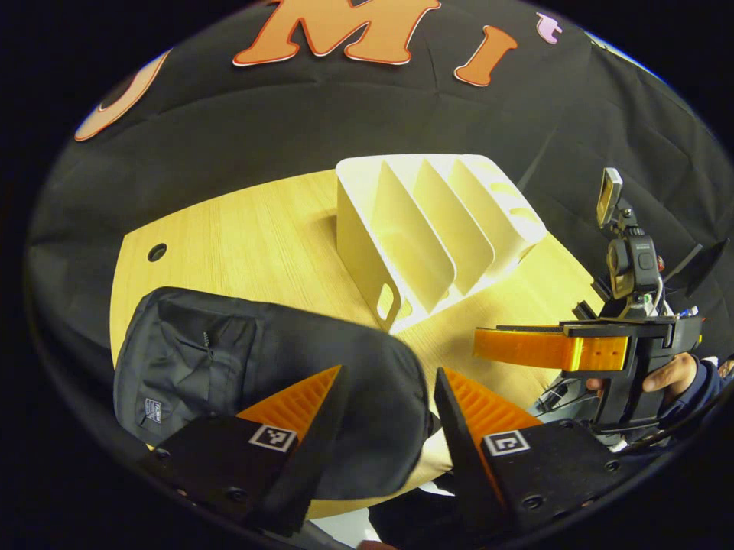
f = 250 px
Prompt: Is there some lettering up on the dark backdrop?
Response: Yes, there are large orange letters on it.

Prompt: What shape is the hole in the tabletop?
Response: Round

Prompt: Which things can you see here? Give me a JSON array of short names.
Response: ["backpack", "divided organizer", "table", "dark cloth backdrop", "cutout letters", "hand-held gripper with a camera", "gripper fingers", "person's hand"]

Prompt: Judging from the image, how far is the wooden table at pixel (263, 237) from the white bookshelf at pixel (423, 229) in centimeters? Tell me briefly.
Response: approx 32.5 centimetres

